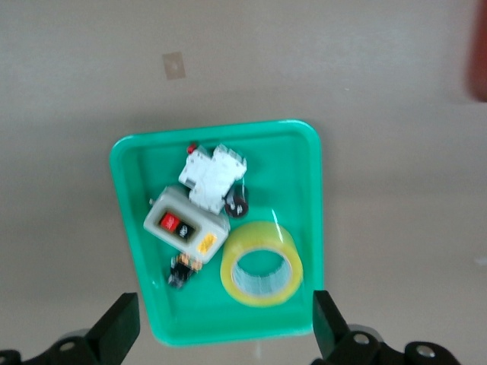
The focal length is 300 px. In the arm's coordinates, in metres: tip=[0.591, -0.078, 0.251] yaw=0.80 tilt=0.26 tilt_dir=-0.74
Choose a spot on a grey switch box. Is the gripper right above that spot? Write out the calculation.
Grey switch box: at (186, 225)
Where the gripper would land: (235, 177)
Gap right in the image ≈ -0.062 m
Gap up in the image ≈ -0.054 m
Image right, in the arm's axes = (cos(yaw), sin(yaw)) = (cos(0.80), sin(0.80)) = (0.697, 0.717)
Image up, in the arm's axes = (-sin(yaw), cos(yaw)) = (-0.717, 0.697)
Move = gap right × image right + gap up × image up = -0.062 × (0.697, 0.717) + (-0.054) × (-0.717, 0.697) = (-0.004, -0.082) m
Target = tip + move = (0.591, -0.078) + (-0.004, -0.082) = (0.587, -0.160) m
Length of the move = √((-0.004)² + (-0.082)²) = 0.082 m
Lined up (within 0.02 m)? 0.082 ≥ 0.02, so no
